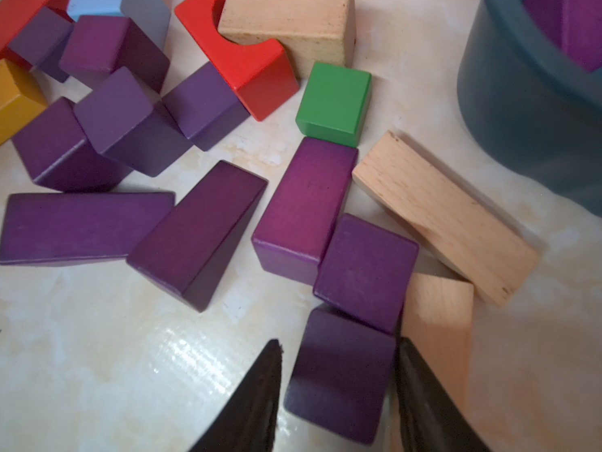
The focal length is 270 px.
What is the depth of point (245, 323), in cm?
12.1
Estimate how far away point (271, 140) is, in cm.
14.2
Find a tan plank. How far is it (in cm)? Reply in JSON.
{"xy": [464, 234], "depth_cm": 10.7}
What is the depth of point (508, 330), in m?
0.110
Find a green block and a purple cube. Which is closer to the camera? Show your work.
Green block: at (337, 95), depth ≈ 12.6 cm
Purple cube: at (291, 237), depth ≈ 10.6 cm
Comparison: 10.6 < 12.6
Answer: purple cube
